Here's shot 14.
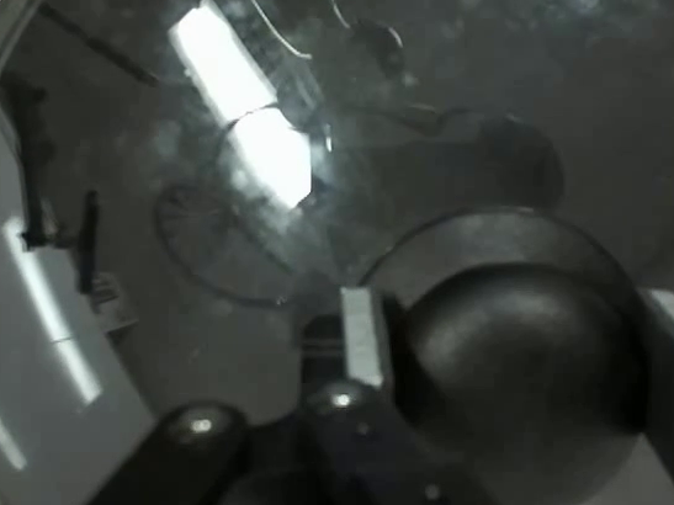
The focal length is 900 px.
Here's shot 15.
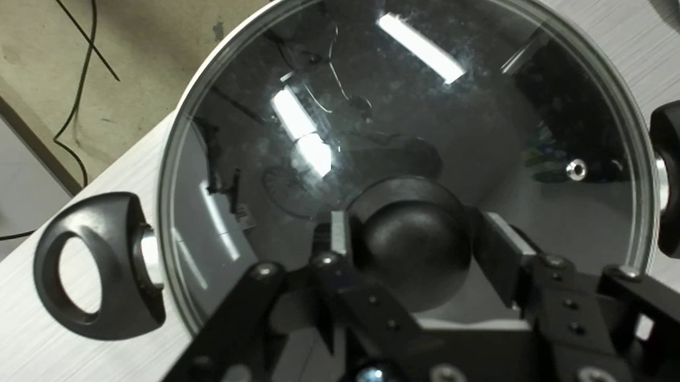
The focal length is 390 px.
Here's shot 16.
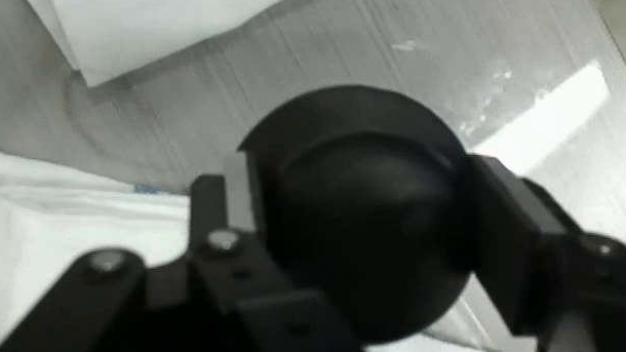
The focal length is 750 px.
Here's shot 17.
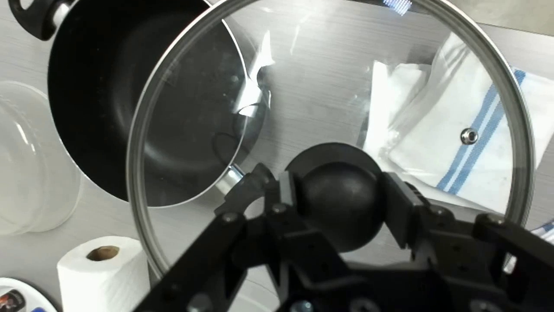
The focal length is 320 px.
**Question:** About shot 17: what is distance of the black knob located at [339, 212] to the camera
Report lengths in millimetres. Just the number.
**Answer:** 153

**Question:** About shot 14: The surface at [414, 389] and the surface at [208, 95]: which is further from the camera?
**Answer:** surface at [208, 95]

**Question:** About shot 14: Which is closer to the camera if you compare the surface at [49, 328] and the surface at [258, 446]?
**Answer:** surface at [258, 446]

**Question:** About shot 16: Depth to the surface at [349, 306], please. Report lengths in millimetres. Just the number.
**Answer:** 157

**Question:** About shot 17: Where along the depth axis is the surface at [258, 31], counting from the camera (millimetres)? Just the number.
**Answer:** 406

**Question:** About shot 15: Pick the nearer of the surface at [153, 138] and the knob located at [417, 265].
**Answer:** knob located at [417, 265]

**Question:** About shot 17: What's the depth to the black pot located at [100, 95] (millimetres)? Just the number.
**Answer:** 437

